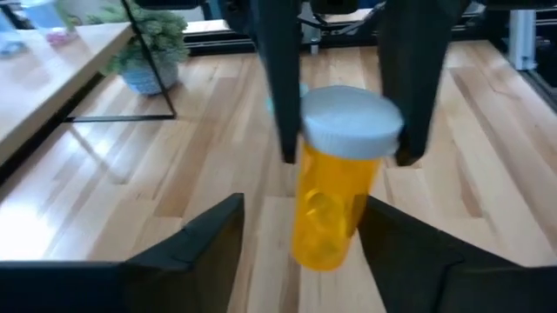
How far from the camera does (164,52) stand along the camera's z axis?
17.30 inches

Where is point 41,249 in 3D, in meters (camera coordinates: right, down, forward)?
(-0.259, 0.099, 0.302)

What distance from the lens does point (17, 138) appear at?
0.208 meters

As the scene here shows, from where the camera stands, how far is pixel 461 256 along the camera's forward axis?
6.2cm

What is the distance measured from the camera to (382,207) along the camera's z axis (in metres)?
0.093

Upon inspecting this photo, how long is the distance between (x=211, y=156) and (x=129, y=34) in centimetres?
17.6

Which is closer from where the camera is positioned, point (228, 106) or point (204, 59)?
point (228, 106)

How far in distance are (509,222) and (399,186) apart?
0.337ft

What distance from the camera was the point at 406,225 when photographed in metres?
0.078

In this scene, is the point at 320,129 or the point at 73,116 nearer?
the point at 320,129

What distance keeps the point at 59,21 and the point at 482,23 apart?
62.7 cm

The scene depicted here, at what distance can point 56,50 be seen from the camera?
29.7cm

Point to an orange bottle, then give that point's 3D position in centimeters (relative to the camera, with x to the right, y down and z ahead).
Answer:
(335,196), at (1.7, 1.1, 8.7)

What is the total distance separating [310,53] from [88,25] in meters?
0.354

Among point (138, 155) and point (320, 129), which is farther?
point (138, 155)

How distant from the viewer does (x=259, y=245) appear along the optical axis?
279 millimetres

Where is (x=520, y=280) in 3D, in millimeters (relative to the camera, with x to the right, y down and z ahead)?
(38, 19, 44)

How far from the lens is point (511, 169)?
1.005 ft
